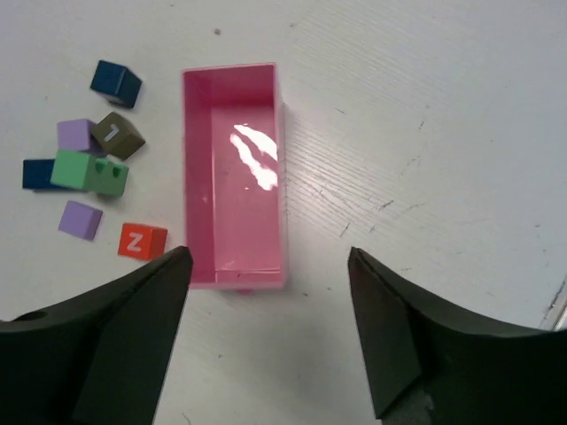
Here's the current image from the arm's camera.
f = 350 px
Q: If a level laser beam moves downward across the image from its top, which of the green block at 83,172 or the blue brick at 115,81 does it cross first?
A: The blue brick
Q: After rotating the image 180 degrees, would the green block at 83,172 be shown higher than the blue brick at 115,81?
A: Yes
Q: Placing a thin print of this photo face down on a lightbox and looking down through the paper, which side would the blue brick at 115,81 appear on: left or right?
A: Right
